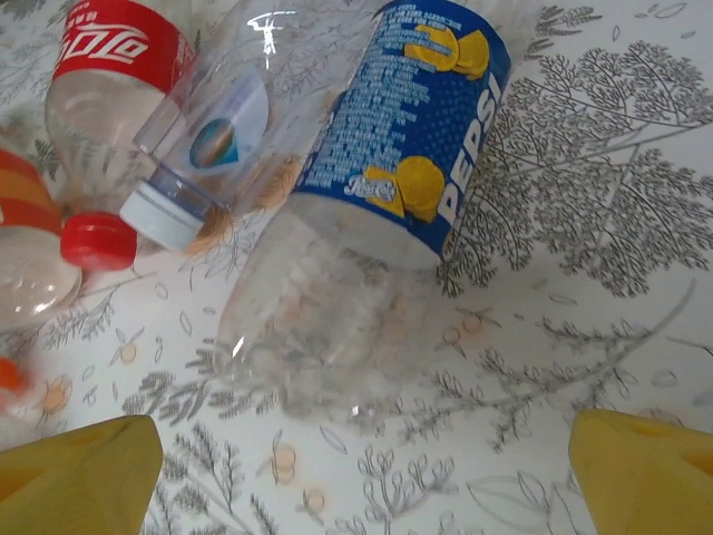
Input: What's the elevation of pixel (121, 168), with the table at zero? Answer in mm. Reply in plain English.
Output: It's 32 mm up.
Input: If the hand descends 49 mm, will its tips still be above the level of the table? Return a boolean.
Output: true
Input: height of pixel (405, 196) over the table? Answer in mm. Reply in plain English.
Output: Its height is 54 mm.
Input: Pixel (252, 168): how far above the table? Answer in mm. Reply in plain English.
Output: Its height is 22 mm.
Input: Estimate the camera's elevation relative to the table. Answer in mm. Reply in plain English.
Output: It's 167 mm up.
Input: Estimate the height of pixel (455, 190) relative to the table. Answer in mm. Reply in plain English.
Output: Its height is 39 mm.
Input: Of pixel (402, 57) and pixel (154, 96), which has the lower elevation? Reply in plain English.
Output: It's pixel (154, 96).
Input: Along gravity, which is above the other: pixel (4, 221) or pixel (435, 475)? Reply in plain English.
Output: Pixel (4, 221) is higher.
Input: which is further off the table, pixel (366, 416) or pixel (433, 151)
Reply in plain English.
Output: It's pixel (433, 151).
